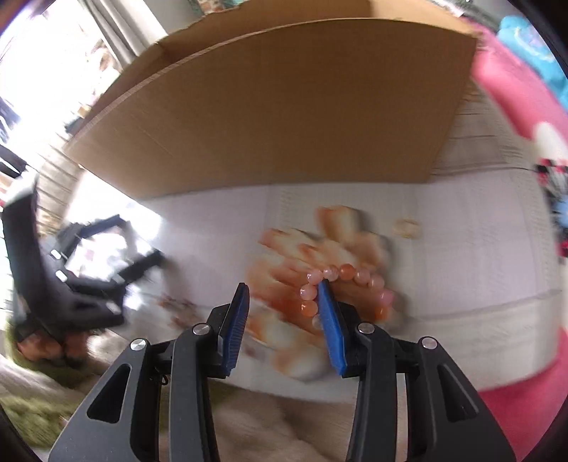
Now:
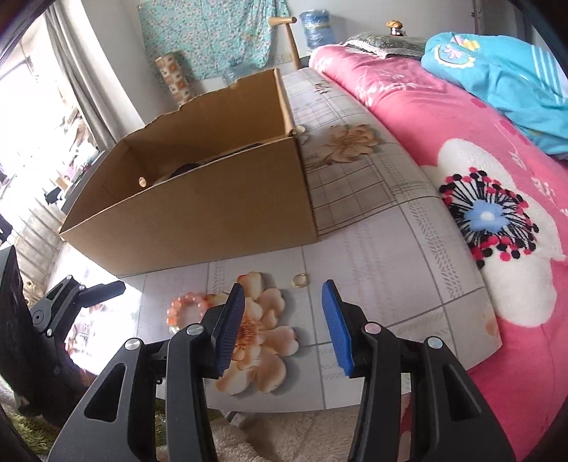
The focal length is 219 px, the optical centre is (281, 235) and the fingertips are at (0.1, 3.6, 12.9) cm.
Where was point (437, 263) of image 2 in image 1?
[539, 247]
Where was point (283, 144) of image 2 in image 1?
[454, 36]
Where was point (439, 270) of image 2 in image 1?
[540, 256]
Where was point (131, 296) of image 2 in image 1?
[157, 224]
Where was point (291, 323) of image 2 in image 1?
[391, 285]
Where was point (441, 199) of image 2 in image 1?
[539, 179]
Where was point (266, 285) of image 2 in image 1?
[362, 227]
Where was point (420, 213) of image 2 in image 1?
[526, 187]
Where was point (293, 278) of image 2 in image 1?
[397, 224]
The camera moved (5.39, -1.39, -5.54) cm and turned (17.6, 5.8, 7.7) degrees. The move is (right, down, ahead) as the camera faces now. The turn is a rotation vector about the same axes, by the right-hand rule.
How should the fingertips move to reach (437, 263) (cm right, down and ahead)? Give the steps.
Match in image 1: (539, 247)
Lens distortion: too large to triangulate
Estimated depth ≈ 13.7 cm
Right of the camera ≈ 12.0 cm
Down from the camera ≈ 2.1 cm
Offset = (right, down, depth) − fingertips = (12.0, 2.1, 13.7) − (0.1, 3.6, 12.9) = (11.9, -1.5, 0.8) cm
Would closing now pinch that exact spot? no
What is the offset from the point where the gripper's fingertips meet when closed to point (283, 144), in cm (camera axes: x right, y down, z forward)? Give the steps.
Match in image 1: (454, 36)
Lens distortion: too large to triangulate
Estimated depth ≈ 11.4 cm
Right of the camera ≈ 0.1 cm
Down from the camera ≈ -5.1 cm
Offset = (right, down, depth) − fingertips = (0.1, -5.1, 11.4) − (0.1, 3.6, 12.9) = (0.0, -8.7, -1.5) cm
Would closing now pinch that exact spot? no
